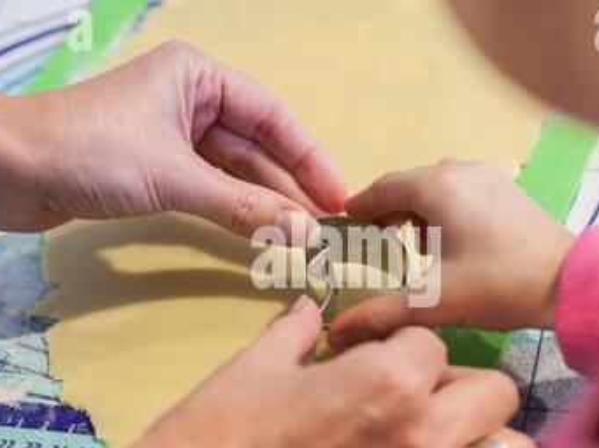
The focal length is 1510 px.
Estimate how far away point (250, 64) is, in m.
0.808
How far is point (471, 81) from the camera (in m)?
0.781
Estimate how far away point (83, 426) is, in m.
0.639
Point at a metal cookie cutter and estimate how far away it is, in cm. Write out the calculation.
Location: (368, 248)
Opposite edges: (317, 280), (394, 234)
Span in the image = √((394 − 317)² + (280 − 234)²) = 90 px
Real span ≈ 4.0 cm
Depth = focal length × real span ÷ span in the image = 1510 × 4.0 ÷ 90 = 67.1 cm
